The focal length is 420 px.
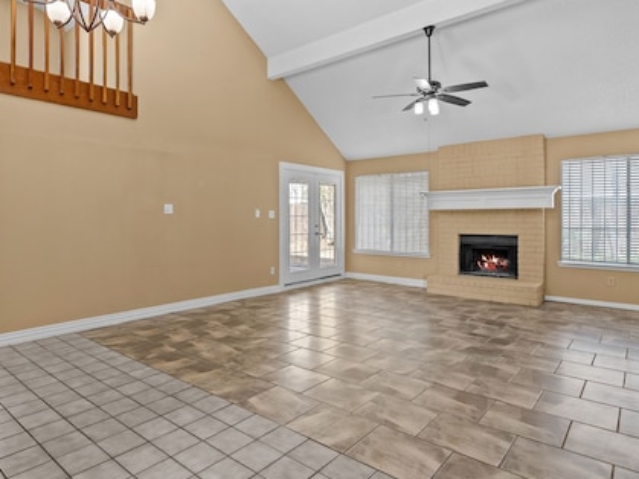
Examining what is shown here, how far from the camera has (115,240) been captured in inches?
180

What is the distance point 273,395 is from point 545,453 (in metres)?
1.59

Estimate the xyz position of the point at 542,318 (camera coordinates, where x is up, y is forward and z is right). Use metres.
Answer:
(-0.95, 5.55, 2.68)

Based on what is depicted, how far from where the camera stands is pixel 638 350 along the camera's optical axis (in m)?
4.33

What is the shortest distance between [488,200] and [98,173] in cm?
559

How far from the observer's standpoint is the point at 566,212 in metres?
6.57

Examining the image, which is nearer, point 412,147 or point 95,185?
point 95,185

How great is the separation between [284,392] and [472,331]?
2601mm

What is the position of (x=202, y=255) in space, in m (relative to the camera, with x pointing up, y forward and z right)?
(-0.22, 5.60, -1.65)

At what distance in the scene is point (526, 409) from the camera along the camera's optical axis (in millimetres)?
2923

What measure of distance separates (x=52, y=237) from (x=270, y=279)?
3463 mm

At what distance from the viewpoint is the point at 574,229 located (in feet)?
21.5

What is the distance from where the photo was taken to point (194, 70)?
5.45 m

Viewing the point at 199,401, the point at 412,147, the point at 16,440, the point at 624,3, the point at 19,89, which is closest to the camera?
the point at 16,440

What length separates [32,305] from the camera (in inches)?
155

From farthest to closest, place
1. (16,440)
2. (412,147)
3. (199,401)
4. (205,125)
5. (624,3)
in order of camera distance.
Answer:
1. (412,147)
2. (205,125)
3. (624,3)
4. (199,401)
5. (16,440)

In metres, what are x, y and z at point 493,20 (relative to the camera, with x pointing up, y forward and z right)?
(2.52, 4.97, 1.95)

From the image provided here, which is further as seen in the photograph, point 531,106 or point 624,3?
point 531,106

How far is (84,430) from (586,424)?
9.81ft

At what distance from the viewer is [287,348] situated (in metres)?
3.97

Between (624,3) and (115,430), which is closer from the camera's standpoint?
(115,430)

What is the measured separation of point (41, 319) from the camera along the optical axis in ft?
13.1

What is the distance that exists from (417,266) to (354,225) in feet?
4.98
